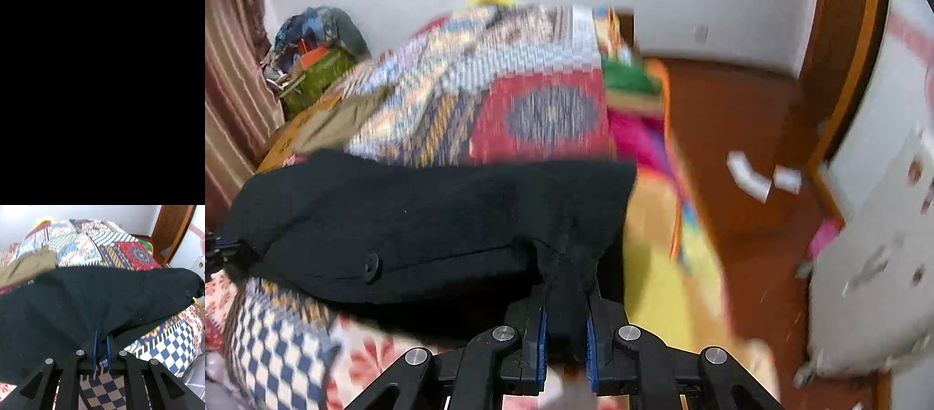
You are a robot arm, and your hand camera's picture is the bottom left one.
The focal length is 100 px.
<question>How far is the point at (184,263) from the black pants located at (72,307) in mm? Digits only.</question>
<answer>1475</answer>
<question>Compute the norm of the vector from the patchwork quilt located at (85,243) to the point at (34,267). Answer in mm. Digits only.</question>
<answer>210</answer>
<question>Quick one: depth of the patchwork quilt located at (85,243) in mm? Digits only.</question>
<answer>332</answer>
